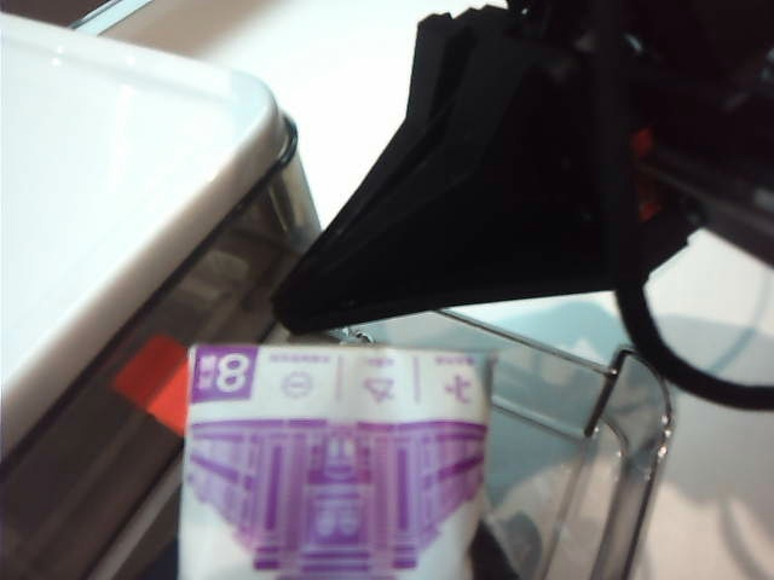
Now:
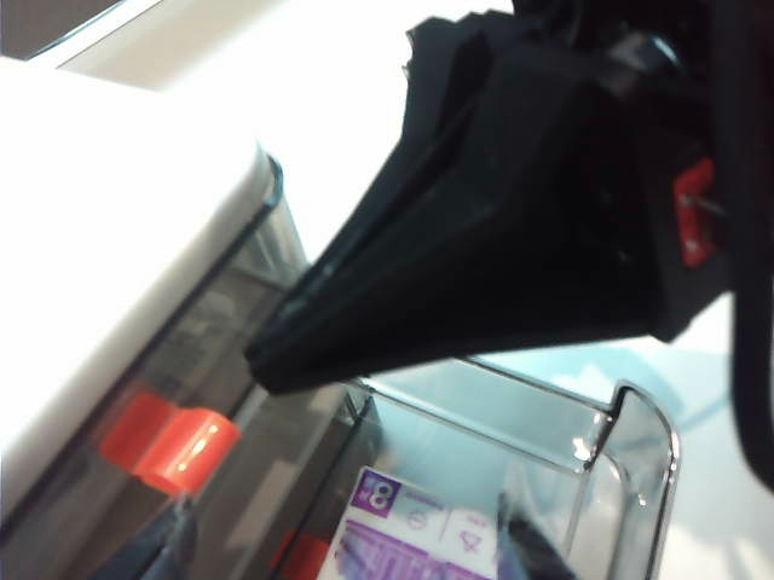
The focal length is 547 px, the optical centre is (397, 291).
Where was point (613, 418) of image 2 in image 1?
[612, 382]
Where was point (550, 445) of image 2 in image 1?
[550, 410]
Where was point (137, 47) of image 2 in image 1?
[154, 33]
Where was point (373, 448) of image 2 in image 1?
hidden
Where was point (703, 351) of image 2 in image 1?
[701, 323]
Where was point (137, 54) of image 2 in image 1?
[154, 40]
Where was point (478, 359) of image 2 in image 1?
[480, 329]
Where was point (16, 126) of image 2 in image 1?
[40, 81]
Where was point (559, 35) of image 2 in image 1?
moved
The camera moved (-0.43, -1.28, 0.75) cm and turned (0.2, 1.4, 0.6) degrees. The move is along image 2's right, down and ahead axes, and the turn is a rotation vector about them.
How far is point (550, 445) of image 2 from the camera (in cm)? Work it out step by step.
In image 1: (550, 410)
Lens distortion: small
Without the rotation = (550, 410) rotated by (-0.2, -1.4, -0.6) degrees = (537, 410)
Shift in y = 410 − 445 = -35 px
Pixels from centre = 410 − 291 = 119 px
Depth = (focal length × move down − pixels from centre × move ahead) / shift = (547 × (-1.28) − 119 × 0.75) / (-35) = (-700.16 − 89.25) / (-35) = -789.41 / (-35) = 22.6 cm
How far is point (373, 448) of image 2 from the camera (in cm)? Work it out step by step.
In image 1: hidden, so can't triangulate
Depth ≈ 24.0 cm
